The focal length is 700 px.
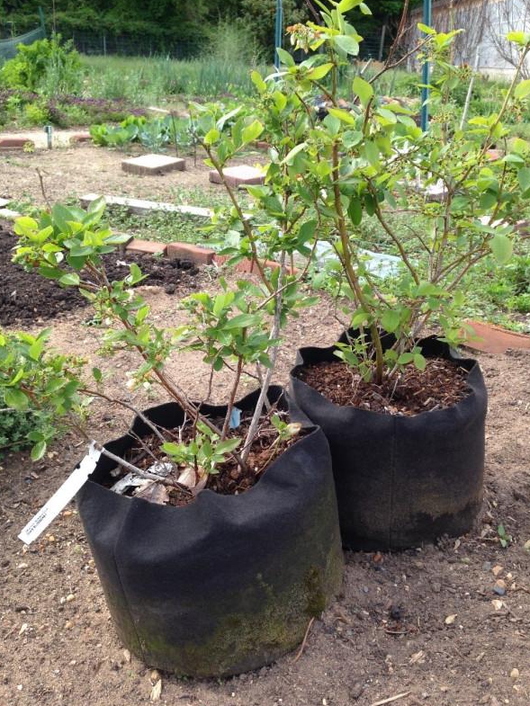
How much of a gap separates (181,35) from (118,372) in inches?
1213

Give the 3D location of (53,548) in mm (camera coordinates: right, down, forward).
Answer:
(-662, 612, 2195)

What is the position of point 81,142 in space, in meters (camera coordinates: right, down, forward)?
(-2.35, -2.69, 8.99)

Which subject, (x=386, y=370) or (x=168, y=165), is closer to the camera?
(x=386, y=370)

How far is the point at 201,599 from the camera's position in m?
1.59

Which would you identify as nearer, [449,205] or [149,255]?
[449,205]

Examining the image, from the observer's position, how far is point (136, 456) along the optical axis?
76.9 inches

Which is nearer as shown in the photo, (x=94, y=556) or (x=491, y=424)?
(x=94, y=556)

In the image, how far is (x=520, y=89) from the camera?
178 cm

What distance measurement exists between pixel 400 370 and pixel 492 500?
572mm

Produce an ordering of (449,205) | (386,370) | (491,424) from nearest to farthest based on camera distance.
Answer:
(449,205) < (386,370) < (491,424)

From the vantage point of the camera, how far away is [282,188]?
5.69 feet

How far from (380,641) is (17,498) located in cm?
132

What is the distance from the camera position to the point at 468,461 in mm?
2059

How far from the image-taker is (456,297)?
195 cm

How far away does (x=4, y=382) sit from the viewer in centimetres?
146

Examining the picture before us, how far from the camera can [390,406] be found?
2.12 m

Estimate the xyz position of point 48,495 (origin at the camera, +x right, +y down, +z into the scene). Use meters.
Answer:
(-0.74, 0.49, 2.40)

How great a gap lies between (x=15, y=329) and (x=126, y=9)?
32074 millimetres

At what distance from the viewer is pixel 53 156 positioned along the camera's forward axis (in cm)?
796

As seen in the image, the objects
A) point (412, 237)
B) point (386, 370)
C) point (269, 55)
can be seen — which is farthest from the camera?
point (269, 55)

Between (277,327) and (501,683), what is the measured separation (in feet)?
3.36

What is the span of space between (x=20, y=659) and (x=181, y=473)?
63 cm
